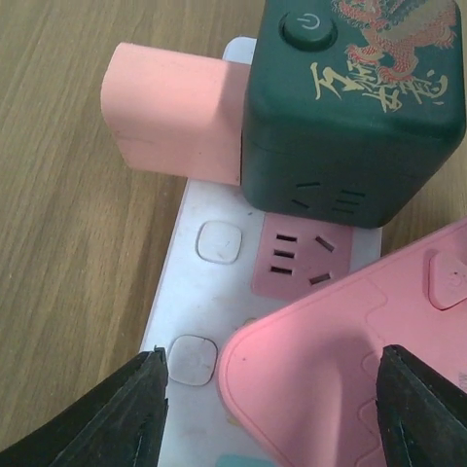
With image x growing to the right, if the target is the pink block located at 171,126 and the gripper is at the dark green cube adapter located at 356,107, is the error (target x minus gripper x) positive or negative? negative
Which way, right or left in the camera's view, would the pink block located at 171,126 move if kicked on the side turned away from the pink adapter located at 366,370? right
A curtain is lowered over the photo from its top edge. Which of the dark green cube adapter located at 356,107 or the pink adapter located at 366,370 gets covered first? the dark green cube adapter
